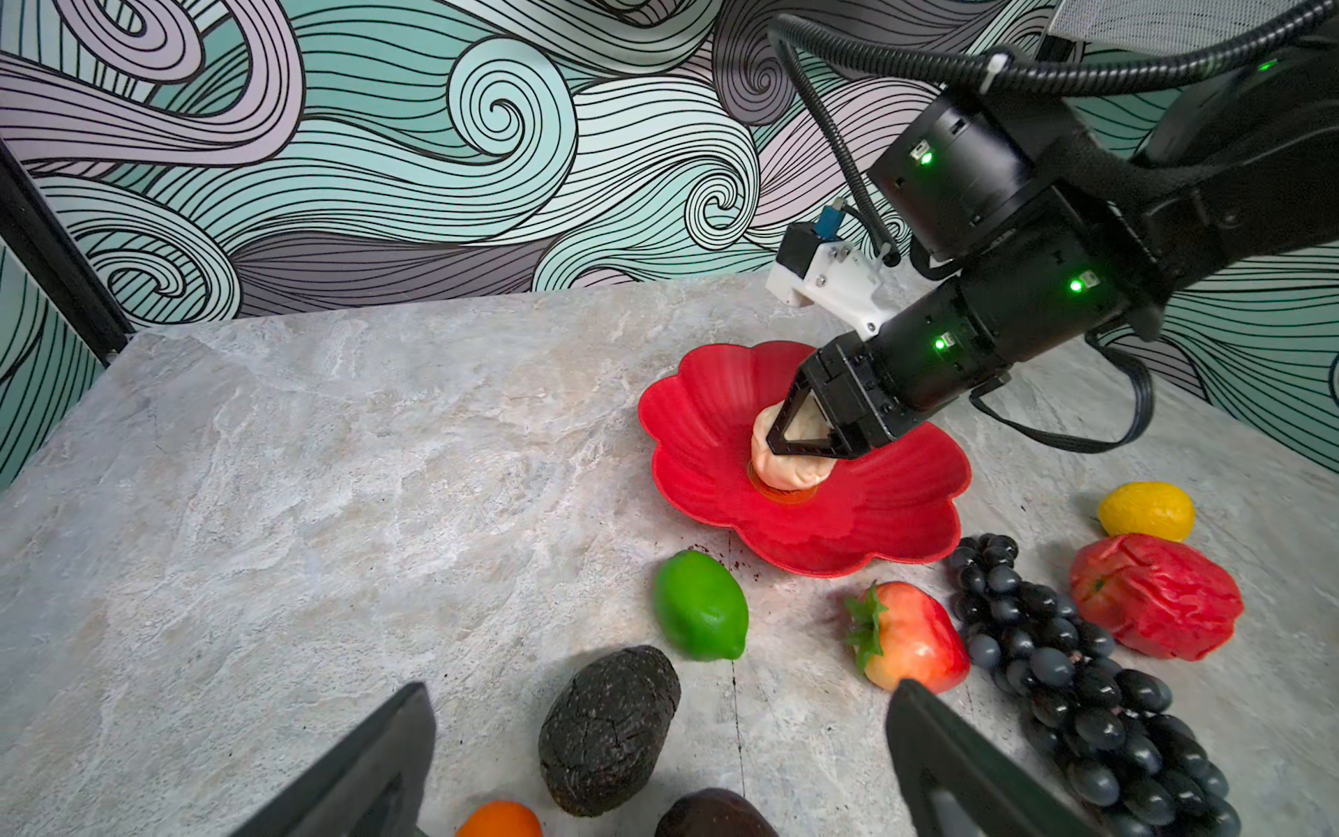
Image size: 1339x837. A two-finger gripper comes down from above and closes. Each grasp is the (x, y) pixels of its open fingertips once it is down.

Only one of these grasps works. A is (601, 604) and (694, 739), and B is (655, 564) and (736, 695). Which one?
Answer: B

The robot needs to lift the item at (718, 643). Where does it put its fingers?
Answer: [[640, 605], [758, 628]]

